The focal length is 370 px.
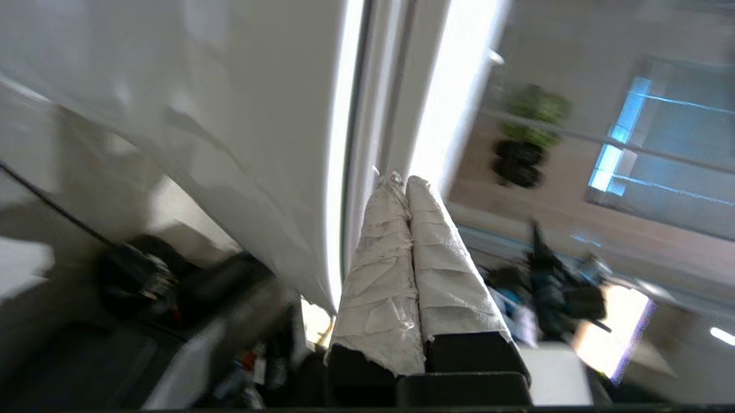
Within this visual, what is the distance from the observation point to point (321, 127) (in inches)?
6.56

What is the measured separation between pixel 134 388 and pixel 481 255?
1.28 meters

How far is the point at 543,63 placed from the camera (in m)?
1.74

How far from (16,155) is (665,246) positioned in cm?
211.8

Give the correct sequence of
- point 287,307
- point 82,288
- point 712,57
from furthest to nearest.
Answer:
1. point 712,57
2. point 287,307
3. point 82,288

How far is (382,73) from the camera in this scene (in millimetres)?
153

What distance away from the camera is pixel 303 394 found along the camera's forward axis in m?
0.51

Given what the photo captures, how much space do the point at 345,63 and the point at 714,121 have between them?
2.09 m

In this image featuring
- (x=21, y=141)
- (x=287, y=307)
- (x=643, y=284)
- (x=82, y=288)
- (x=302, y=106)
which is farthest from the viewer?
(x=643, y=284)

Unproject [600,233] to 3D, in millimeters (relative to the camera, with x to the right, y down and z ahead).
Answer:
(1078, 103, 1729)

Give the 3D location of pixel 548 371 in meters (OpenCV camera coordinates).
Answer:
(0.200, 0.178, 0.413)

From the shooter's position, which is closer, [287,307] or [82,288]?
[82,288]

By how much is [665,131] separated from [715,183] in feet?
0.98

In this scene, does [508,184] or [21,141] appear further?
[508,184]

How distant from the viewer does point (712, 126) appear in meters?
1.59

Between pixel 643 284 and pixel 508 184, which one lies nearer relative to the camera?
pixel 643 284

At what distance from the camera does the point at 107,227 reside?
516 millimetres

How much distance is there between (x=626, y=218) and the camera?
5.581 ft

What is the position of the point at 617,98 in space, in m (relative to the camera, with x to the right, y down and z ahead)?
(1.120, -0.510, 1.674)

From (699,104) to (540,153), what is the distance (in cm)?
65.3

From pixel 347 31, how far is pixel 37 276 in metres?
0.53

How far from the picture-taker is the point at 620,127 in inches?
66.48

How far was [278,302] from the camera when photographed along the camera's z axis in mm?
579
